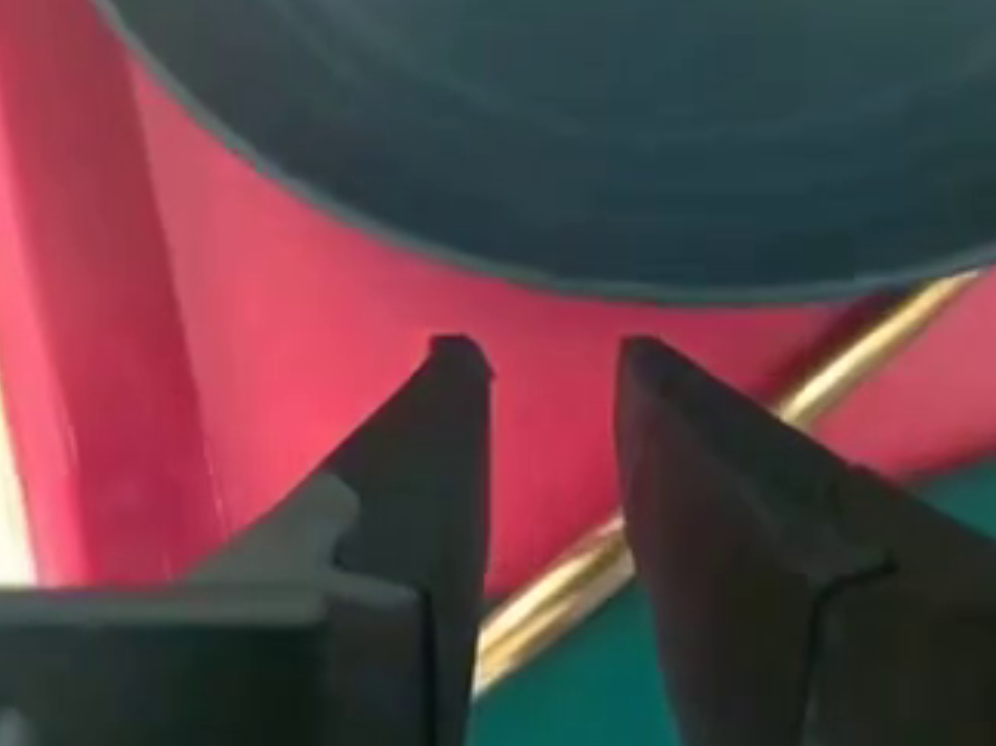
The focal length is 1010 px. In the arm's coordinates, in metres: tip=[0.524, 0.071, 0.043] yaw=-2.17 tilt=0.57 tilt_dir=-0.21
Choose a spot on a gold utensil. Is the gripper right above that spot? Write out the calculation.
Gold utensil: pixel (581, 584)
Spot straight below the gripper: (598, 410)
Gap right in the picture ≈ -0.002 m
Gap up in the picture ≈ -0.025 m
Picture right, in the arm's axes = (cos(yaw), sin(yaw)) = (cos(-2.17), sin(-2.17)) = (-0.564, -0.826)
Picture up, in the arm's axes = (-sin(yaw), cos(yaw)) = (0.826, -0.564)
Move = gap right × picture right + gap up × picture up = -0.002 × (-0.564, -0.826) + (-0.025) × (0.826, -0.564) = (-0.020, 0.016) m
New position = tip + move = (0.524, 0.071) + (-0.020, 0.016) = (0.504, 0.087) m
Distance to move = √((-0.020)² + 0.016²) = 0.026 m
Lined up (within 0.02 m)? 0.026 ≥ 0.02, so no
